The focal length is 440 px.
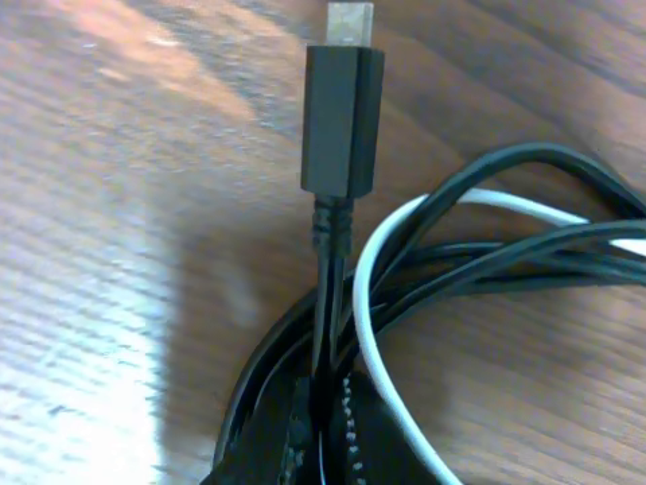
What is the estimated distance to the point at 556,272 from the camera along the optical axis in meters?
0.099

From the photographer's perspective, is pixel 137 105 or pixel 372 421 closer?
pixel 372 421

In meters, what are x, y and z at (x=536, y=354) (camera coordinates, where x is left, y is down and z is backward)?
(-0.050, 0.026, -0.102)

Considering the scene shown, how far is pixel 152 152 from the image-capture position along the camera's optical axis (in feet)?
0.311

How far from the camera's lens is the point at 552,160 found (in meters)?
0.099

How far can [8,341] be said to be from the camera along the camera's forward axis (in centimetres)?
9.5

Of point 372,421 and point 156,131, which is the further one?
point 156,131

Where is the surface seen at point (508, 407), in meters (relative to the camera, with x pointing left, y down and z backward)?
(-0.044, 0.039, -0.103)

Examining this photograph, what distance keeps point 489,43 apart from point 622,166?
0.042 metres

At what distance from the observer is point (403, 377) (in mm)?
101

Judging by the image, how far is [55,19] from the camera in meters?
0.092

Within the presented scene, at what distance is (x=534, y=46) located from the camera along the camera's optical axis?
0.322ft

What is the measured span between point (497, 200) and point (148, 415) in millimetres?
92

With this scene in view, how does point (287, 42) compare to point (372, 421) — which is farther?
point (287, 42)

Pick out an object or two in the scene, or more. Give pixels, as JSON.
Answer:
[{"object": "black cable", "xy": [342, 121]}]

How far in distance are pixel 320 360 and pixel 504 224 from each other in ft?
0.170

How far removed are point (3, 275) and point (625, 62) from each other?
0.484 ft

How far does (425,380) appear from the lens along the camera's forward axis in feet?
0.331
